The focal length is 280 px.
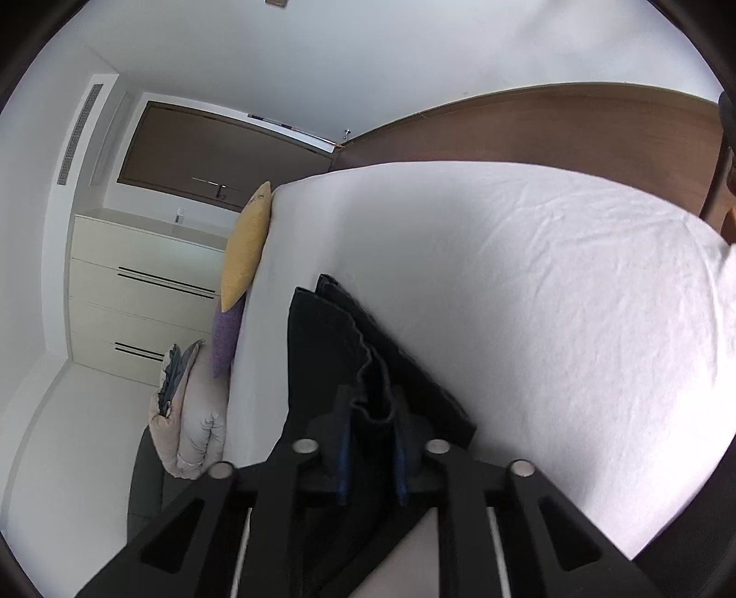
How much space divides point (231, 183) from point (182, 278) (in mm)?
1207

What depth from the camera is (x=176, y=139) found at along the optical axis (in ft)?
7.063

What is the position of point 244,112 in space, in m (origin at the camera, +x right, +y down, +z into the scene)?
(-1.335, -2.246, 2.276)

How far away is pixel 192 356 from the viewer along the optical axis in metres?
1.417

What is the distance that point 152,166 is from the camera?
7.082ft

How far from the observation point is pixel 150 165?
2139 mm

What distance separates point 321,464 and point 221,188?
344.0cm

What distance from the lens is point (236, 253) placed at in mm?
953

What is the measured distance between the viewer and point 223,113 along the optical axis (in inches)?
87.90

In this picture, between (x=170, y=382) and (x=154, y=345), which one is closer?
(x=170, y=382)

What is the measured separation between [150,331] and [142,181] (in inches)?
67.97

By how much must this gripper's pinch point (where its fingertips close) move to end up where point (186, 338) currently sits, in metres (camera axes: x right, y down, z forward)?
(-1.994, 0.195, 2.559)

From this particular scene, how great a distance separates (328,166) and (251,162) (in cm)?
92.4

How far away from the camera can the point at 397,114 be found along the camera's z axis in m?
1.499

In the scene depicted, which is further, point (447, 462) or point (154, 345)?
point (154, 345)

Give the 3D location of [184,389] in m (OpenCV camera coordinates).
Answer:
(-0.952, 0.373, 1.225)

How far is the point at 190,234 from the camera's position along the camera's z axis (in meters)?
2.468

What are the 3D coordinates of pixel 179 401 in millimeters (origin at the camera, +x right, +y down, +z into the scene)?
(-948, 424, 1159)

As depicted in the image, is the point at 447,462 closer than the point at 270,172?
Yes

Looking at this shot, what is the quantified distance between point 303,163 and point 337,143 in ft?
1.619

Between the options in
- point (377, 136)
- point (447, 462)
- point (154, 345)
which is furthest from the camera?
point (154, 345)

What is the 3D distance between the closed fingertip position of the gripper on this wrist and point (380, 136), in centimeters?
234.6

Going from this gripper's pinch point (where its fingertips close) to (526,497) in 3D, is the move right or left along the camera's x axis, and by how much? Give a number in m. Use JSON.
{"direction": "right", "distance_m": 0.038}

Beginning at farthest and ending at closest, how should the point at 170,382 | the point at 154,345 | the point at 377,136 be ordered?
the point at 154,345 → the point at 377,136 → the point at 170,382

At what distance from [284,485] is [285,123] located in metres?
3.268

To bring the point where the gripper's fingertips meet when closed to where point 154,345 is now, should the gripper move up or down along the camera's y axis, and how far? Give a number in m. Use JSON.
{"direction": "down", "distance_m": 0.277}

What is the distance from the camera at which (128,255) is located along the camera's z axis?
203.4 cm
